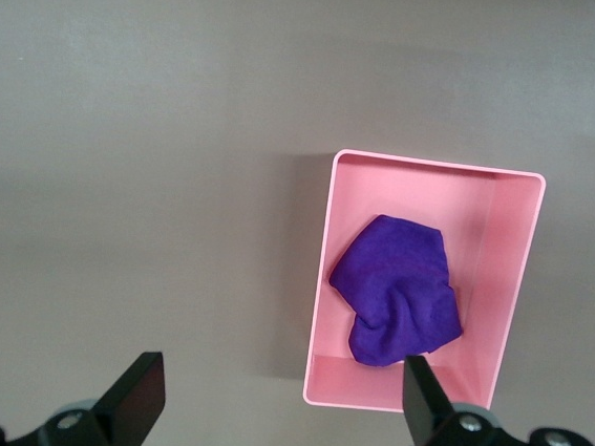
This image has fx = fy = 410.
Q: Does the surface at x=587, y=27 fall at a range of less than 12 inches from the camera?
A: no
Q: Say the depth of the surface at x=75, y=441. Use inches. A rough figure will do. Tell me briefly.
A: The z-distance from the camera to the surface at x=75, y=441 is 4 inches.
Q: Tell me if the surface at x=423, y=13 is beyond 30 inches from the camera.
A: no
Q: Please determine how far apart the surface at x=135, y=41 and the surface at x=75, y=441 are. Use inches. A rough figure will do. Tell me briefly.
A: The surface at x=75, y=441 lies at a distance from the surface at x=135, y=41 of about 20 inches.
